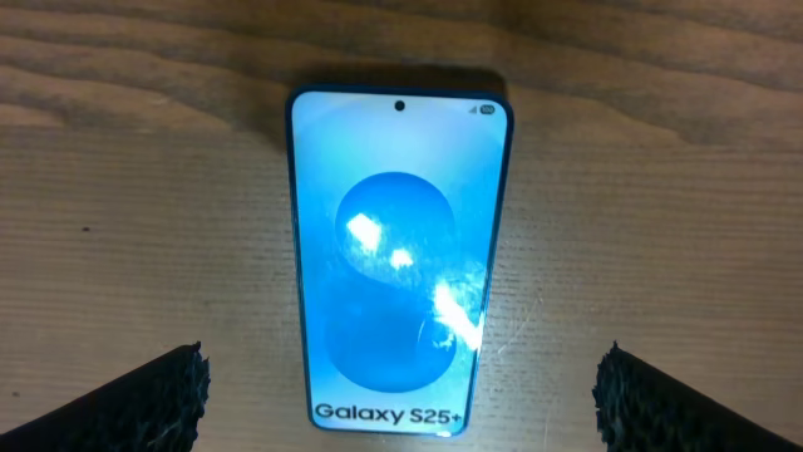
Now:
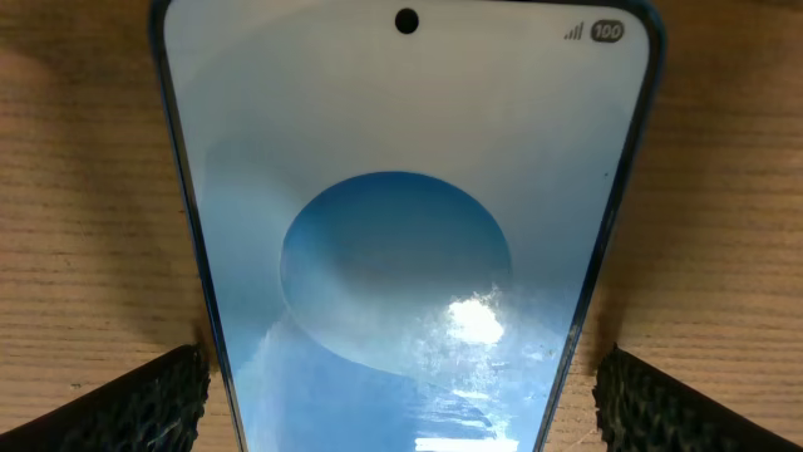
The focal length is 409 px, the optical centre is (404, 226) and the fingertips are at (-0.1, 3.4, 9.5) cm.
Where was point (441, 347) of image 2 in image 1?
[419, 268]
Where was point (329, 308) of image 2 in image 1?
[360, 243]
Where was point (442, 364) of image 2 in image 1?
[420, 280]
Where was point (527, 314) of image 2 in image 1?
[464, 249]
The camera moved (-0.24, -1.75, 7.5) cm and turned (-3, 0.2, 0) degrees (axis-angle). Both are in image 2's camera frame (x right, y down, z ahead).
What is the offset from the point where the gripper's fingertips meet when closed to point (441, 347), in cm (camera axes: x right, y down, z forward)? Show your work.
In image 1: (419, 268)
Lens distortion: small
With the camera's turn undone = (419, 268) rotated by (3, -0.2, 0) degrees = (418, 246)
Disparity in y = 246 - 347 = -101 px
Pixels from centre = 246 - 226 = 20 px
Depth = (focal length · move down - pixels from centre · move ahead) / disparity = (409 · (-1.75) - 20 · 7.5) / (-101) = (-715.75 - 150) / (-101) = -865.75 / (-101) = 8.6 cm
Right of the camera = (x - centre x) · depth / focal length = (441 - 404) · 8.6 / 409 = 0.8 cm
Down from the camera = (y - centre y) · depth / focal length = (347 - 226) · 8.6 / 409 = 2.5 cm
Offset = (right, down, depth) - fingertips = (0.8, 2.5, 8.6) - (-0.1, 3.4, 9.5) = (0.9, -0.9, -0.9) cm
If I closed now, would that point be between the fingertips? maybe
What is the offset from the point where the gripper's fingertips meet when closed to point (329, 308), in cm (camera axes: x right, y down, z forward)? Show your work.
In image 1: (360, 243)
Lens distortion: small
With the camera's turn undone = (360, 243) rotated by (3, -0.2, 0) degrees = (359, 222)
Disparity in y = 222 - 308 = -86 px
Pixels from centre = 222 - 226 = -4 px
Depth = (focal length · move down - pixels from centre · move ahead) / disparity = (409 · (-1.75) - (-4) · 7.5) / (-86) = (-715.75 - (-30)) / (-86) = -685.75 / (-86) = 8.0 cm
Right of the camera = (x - centre x) · depth / focal length = (329 - 404) · 8.0 / 409 = -1.5 cm
Down from the camera = (y - centre y) · depth / focal length = (308 - 226) · 8.0 / 409 = 1.6 cm
Offset = (right, down, depth) - fingertips = (-1.5, 1.6, 8.0) - (-0.1, 3.4, 9.5) = (-1.4, -1.8, -1.5) cm
If I closed now, would that point be between the fingertips? no
